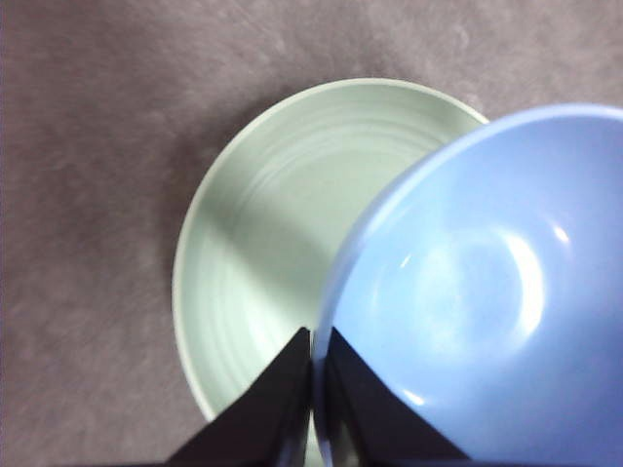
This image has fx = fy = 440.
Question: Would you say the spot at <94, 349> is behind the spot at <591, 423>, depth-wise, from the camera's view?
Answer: Yep

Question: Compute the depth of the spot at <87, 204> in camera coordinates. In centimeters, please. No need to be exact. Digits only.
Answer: 21

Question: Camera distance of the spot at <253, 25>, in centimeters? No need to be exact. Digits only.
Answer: 23

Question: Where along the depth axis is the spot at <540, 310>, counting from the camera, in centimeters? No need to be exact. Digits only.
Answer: 16

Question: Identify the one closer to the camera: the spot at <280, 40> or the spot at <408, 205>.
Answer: spot at <408, 205>

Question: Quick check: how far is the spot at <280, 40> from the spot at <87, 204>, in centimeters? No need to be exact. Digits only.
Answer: 13

